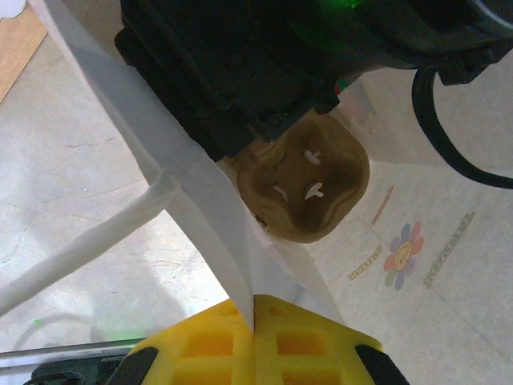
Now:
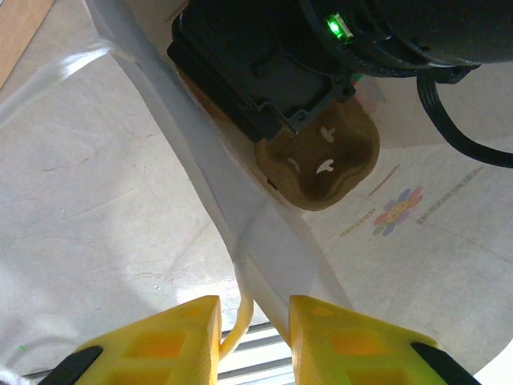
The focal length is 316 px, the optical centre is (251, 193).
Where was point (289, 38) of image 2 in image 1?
moved
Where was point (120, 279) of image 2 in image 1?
[137, 265]
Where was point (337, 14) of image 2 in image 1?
moved
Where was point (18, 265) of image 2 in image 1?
[38, 241]
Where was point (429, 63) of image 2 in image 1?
on the gripper
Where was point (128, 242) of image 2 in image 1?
[148, 228]
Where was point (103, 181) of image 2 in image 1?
[127, 163]
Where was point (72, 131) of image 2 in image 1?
[99, 107]
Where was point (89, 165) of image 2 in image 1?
[114, 145]
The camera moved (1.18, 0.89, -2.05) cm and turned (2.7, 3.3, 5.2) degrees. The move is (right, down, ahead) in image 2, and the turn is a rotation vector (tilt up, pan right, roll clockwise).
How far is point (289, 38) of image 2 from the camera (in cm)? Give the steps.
In image 1: it moved, so can't triangulate
Estimated depth ≈ 11.1 cm
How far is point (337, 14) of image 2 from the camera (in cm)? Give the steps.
In image 1: it moved, so can't triangulate
Estimated depth ≈ 7.5 cm
